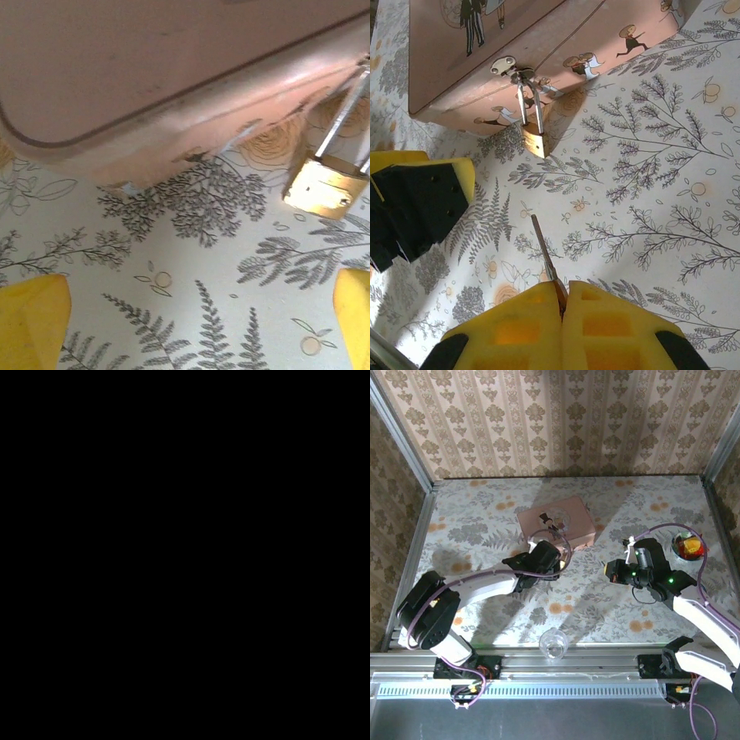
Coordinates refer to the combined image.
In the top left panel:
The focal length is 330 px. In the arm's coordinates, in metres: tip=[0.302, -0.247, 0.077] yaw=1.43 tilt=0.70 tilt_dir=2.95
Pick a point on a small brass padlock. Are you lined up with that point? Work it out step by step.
Small brass padlock: at (326, 187)
Going straight down, the gripper lands at: (194, 274)
Error right in the image ≈ 0.057 m
Error up in the image ≈ 0.037 m
Image right, in the arm's axes = (cos(yaw), sin(yaw)) = (cos(1.43), sin(1.43)) = (0.140, 0.990)
Image up, in the arm's axes = (-sin(yaw), cos(yaw)) = (-0.990, 0.140)
Move = error right × image right + error up × image up = 0.057 × (0.140, 0.990) + 0.037 × (-0.990, 0.140) = (-0.029, 0.062) m
New position = tip + move = (0.302, -0.247) + (-0.029, 0.062) = (0.273, -0.185) m
Length of the move = √((-0.029)² + 0.062²) = 0.068 m
Lined up (within 0.02 m)? 0.068 ≥ 0.02, so no
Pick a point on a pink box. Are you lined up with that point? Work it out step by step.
Pink box: at (176, 43)
Going straight down, the gripper lands at: (194, 274)
Error right in the image ≈ -0.007 m
Error up in the image ≈ 0.062 m
Image right, in the arm's axes = (cos(yaw), sin(yaw)) = (cos(1.43), sin(1.43)) = (0.140, 0.990)
Image up, in the arm's axes = (-sin(yaw), cos(yaw)) = (-0.990, 0.140)
Move = error right × image right + error up × image up = -0.007 × (0.140, 0.990) + 0.062 × (-0.990, 0.140) = (-0.062, 0.002) m
New position = tip + move = (0.302, -0.247) + (-0.062, 0.002) = (0.240, -0.245) m
Length of the move = √((-0.062)² + 0.002²) = 0.062 m
Lined up (within 0.02 m)? 0.062 ≥ 0.02, so no
